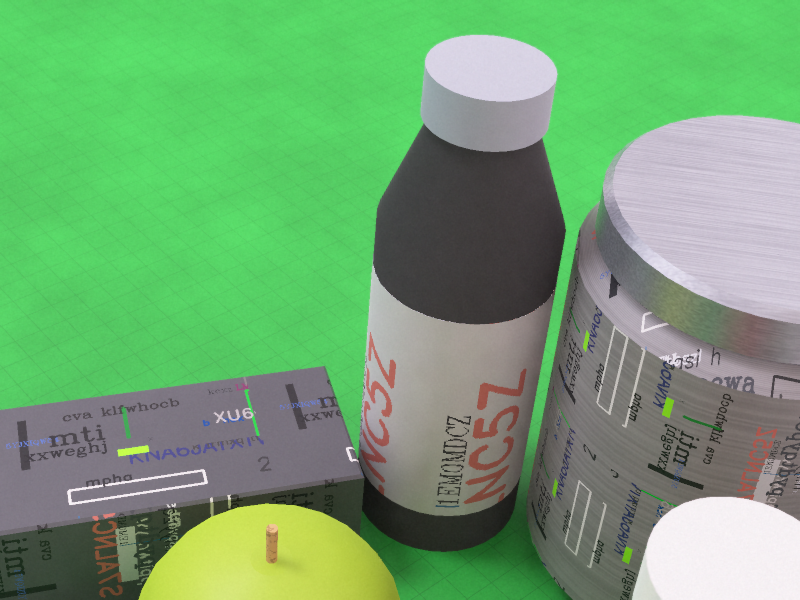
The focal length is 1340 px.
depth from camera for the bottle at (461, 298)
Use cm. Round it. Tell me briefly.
Around 32 cm.
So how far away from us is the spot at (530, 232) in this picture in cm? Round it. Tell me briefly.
Approximately 31 cm.
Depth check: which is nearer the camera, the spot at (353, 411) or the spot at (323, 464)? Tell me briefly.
The spot at (323, 464).
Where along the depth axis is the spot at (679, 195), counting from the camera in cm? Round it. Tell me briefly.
I'd say 31 cm.
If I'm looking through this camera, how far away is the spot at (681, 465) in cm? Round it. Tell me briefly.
The camera is 31 cm from the spot at (681, 465).
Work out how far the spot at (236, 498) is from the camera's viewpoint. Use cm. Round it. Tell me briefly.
Roughly 34 cm.
